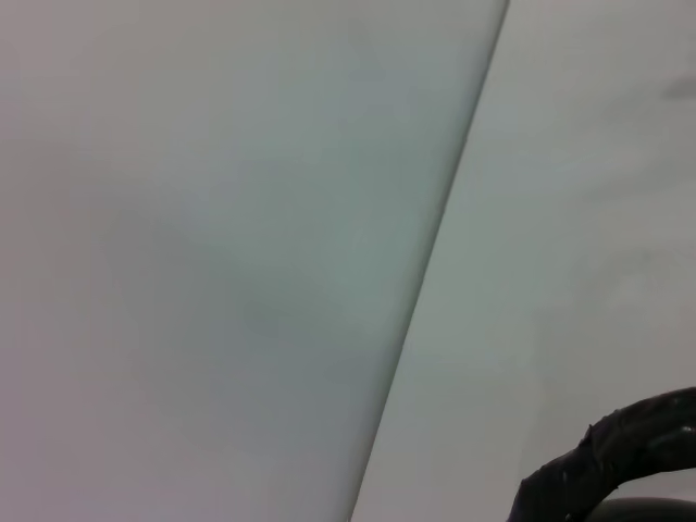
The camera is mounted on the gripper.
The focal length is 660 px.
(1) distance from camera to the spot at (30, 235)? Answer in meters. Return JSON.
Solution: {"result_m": 0.264}
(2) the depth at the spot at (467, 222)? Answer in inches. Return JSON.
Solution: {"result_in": 18.0}
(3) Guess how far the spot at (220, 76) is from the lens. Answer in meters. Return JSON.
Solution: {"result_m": 0.333}
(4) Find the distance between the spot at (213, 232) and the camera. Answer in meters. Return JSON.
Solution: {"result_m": 0.331}
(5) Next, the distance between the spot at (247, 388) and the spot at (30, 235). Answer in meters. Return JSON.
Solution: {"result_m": 0.137}
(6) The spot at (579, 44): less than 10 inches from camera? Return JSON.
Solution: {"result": false}
